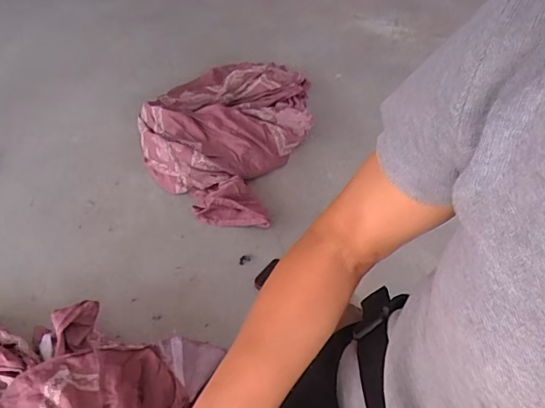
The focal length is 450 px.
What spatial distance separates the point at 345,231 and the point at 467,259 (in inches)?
5.47

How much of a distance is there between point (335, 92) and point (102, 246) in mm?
818

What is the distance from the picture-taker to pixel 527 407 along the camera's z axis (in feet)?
0.680

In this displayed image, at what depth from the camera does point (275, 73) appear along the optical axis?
1250mm

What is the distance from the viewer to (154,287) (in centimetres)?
83.6

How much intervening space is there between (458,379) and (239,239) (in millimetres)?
710

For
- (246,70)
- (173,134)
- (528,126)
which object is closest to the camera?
(528,126)

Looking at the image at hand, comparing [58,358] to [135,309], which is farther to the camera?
[135,309]

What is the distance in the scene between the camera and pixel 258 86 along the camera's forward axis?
4.000ft

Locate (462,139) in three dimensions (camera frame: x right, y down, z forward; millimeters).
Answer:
(93, -32, 227)

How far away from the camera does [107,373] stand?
62.0 centimetres

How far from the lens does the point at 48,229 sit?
0.892 meters

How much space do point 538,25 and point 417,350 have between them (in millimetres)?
226

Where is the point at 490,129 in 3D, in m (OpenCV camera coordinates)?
(0.096, -0.033, 0.206)

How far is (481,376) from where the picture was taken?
0.223 m

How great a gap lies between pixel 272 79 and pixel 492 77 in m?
1.064

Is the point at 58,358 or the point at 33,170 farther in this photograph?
the point at 33,170

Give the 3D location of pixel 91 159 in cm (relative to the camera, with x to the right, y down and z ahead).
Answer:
(-42.5, -10.4, 103.5)

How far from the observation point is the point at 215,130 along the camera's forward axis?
41.83 inches

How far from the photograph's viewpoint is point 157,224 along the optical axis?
37.75 inches

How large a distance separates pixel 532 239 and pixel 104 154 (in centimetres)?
99.8

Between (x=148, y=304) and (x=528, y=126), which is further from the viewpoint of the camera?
(x=148, y=304)

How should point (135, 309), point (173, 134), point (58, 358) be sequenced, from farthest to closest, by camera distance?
1. point (173, 134)
2. point (135, 309)
3. point (58, 358)
